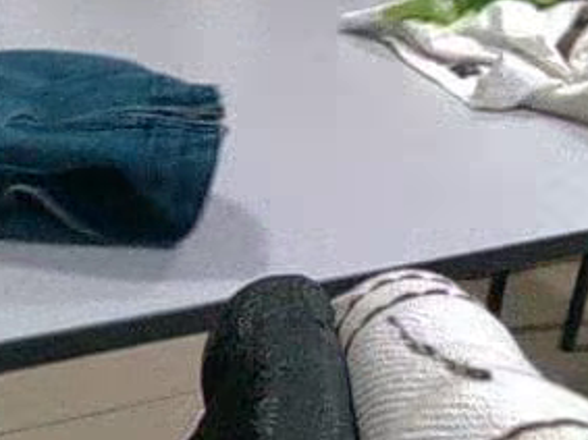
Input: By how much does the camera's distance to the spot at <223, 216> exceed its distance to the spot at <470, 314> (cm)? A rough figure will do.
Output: 38 centimeters
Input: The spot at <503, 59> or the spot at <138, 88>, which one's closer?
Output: The spot at <138, 88>
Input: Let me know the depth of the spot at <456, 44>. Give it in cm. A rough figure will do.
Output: 77 centimeters
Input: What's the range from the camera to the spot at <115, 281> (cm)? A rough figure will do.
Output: 38 centimeters
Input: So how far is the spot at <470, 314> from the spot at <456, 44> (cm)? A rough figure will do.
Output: 72 centimeters
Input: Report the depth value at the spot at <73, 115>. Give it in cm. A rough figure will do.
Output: 41 centimeters
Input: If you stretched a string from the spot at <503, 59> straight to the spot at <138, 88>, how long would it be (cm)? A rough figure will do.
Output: 37 centimeters
